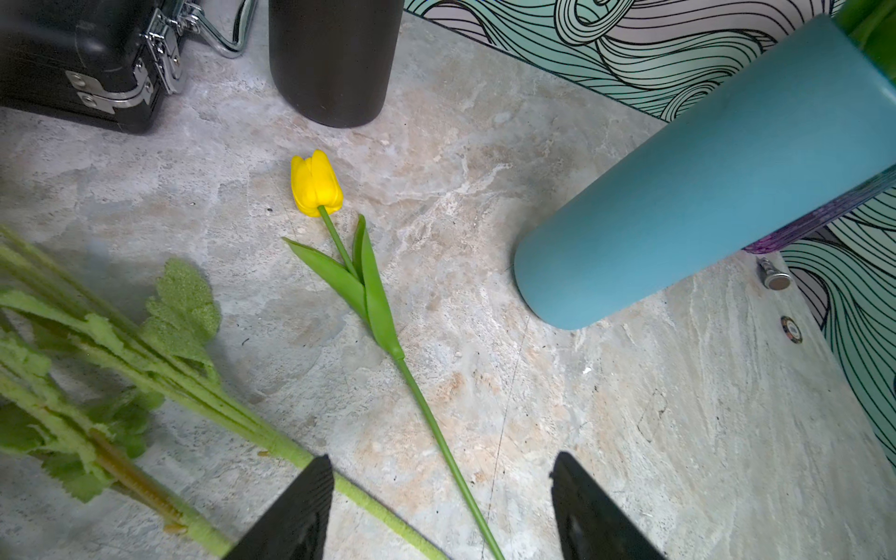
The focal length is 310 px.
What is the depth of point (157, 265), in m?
0.20
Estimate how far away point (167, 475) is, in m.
0.17
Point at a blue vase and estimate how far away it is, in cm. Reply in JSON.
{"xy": [791, 133], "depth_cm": 14.2}
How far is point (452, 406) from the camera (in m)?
0.24
